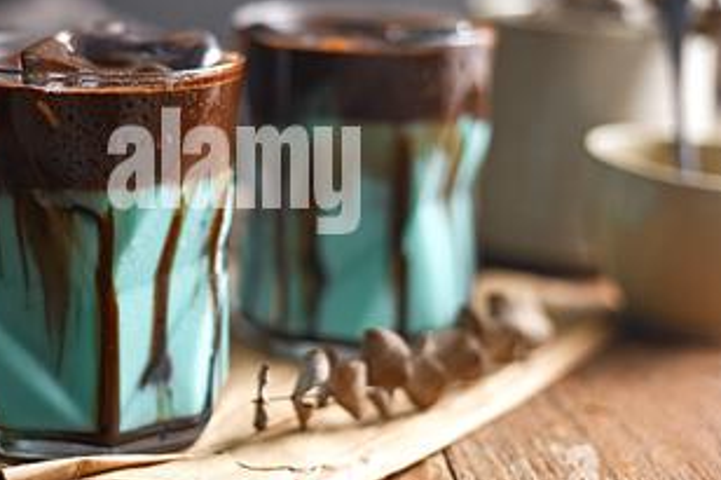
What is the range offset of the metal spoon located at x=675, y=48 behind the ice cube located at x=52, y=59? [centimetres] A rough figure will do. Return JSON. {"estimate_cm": 17}
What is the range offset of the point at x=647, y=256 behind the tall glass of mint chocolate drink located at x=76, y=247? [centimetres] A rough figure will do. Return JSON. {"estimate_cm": 13}
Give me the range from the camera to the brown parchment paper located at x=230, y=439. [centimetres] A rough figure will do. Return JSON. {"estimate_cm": 61}
